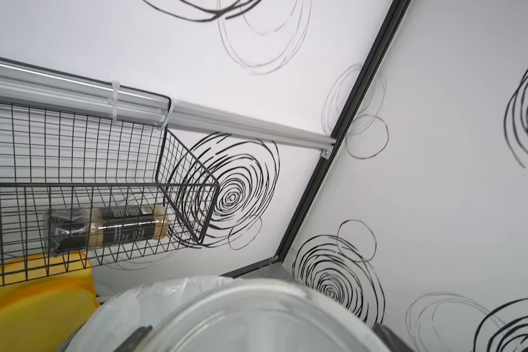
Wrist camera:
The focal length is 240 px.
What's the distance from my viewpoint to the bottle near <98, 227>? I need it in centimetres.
23.1 centimetres, roughly.

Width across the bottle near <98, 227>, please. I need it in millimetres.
36 millimetres wide.

